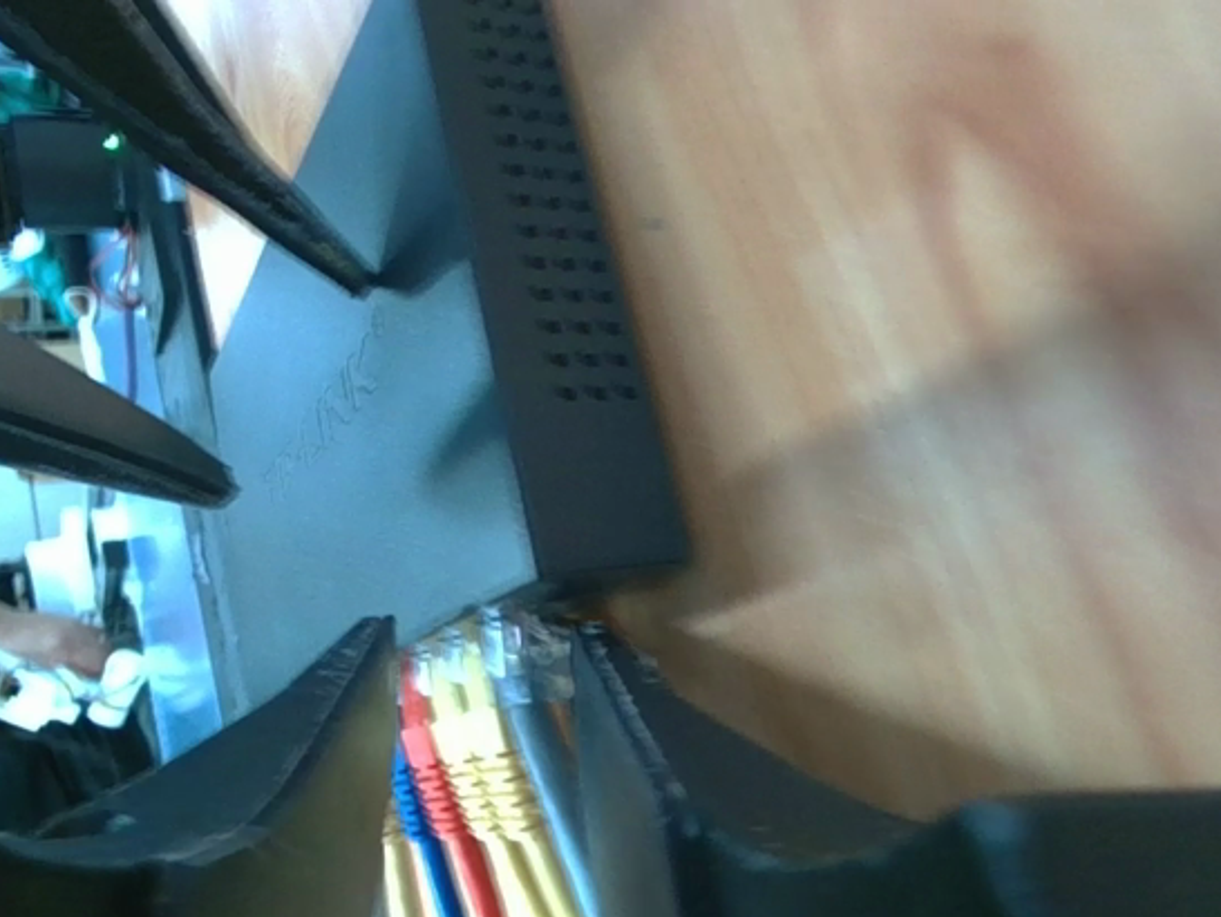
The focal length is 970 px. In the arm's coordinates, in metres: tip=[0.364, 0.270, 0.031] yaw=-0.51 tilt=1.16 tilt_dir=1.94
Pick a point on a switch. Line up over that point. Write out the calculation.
Switch: pixel (408, 428)
Where the gripper would land: (492, 643)
Error right in the picture ≈ -0.018 m
Error up in the picture ≈ 0.031 m
Picture right, in the arm's axes = (cos(yaw), sin(yaw)) = (cos(-0.51), sin(-0.51)) = (0.873, -0.488)
Picture up, in the arm's axes = (-sin(yaw), cos(yaw)) = (0.488, 0.873)
Move = error right * picture right + error up * picture up = -0.018 * (0.873, -0.488) + 0.031 * (0.488, 0.873) = (-0.001, 0.036) m
New position = tip + move = (0.364, 0.270) + (-0.001, 0.036) = (0.363, 0.306) m
Distance to move = sqrt((-0.001)^2 + 0.036^2) = 0.036 m
Lined up to begin with (within 0.02 m)? 0.036 >= 0.02, so no
